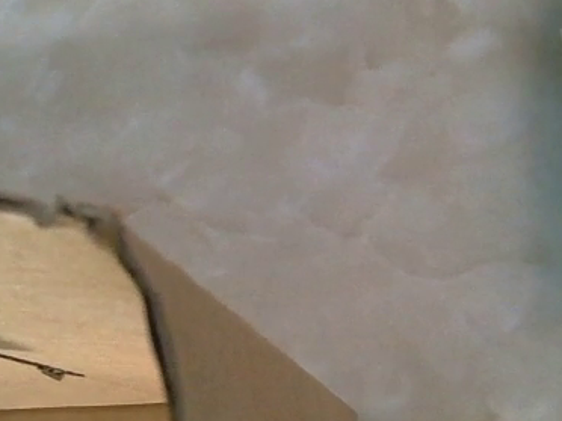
[INFO] distance camera to the spot at pixel (x=410, y=261) (cm): 18.5
[INFO] distance camera to the spot at pixel (x=327, y=305) (cm): 18.5
[INFO] the spot at pixel (x=357, y=103) range from camera (cm): 21.0
[INFO] camera depth of the spot at pixel (x=517, y=340) (cm): 16.9
[INFO] depth at the spot at pixel (x=153, y=184) (cm): 21.5
[INFO] the spot at pixel (x=287, y=248) depth (from camera) (cm): 19.5
[INFO] the spot at pixel (x=206, y=3) depth value (cm): 24.1
